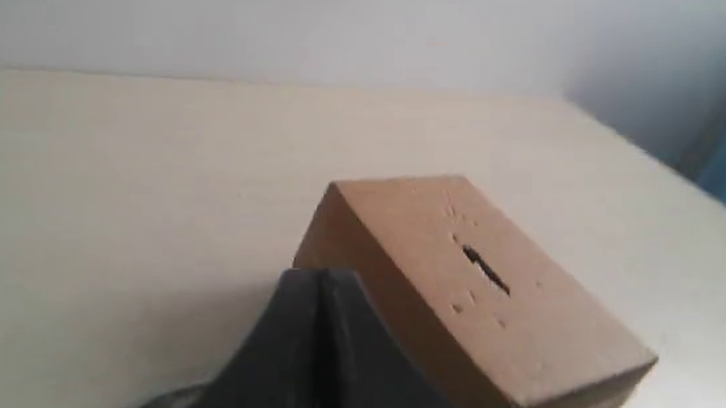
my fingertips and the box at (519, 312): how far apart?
29.9 centimetres, roughly.
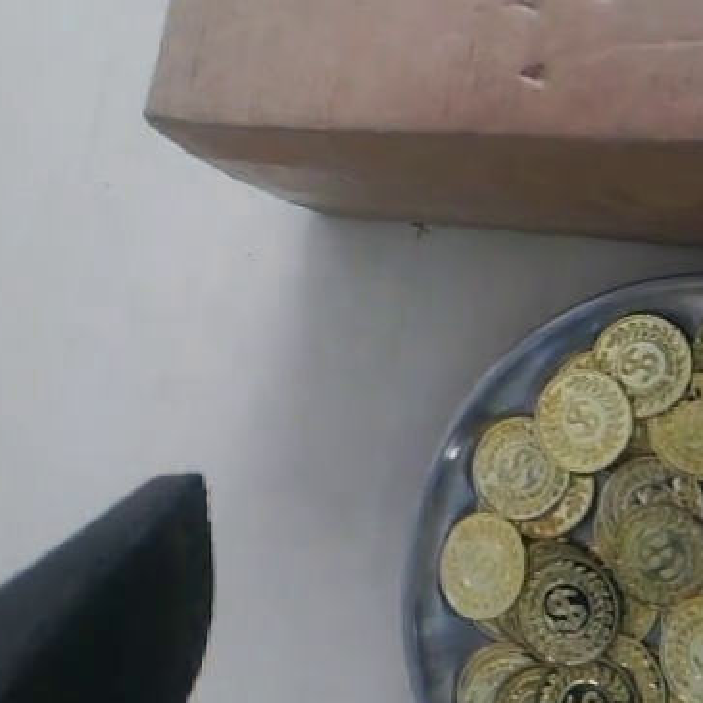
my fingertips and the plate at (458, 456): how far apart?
21.5 centimetres, roughly.
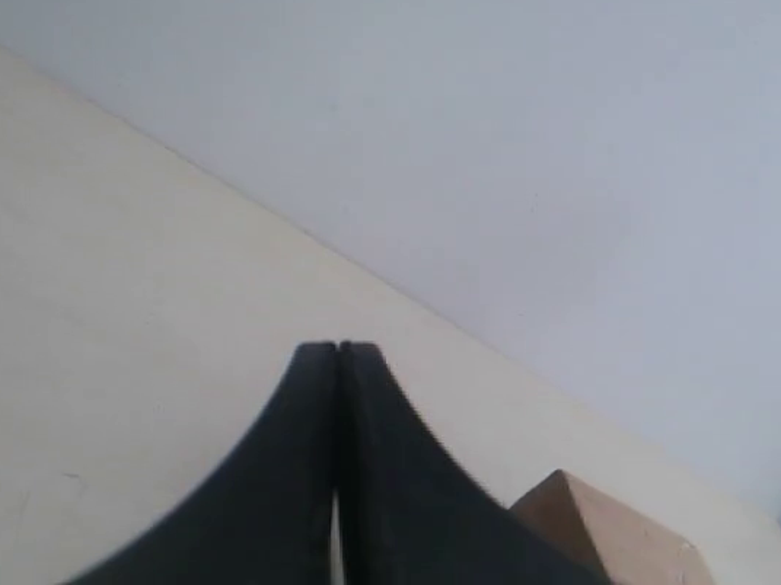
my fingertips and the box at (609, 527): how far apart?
35.7 centimetres, roughly.
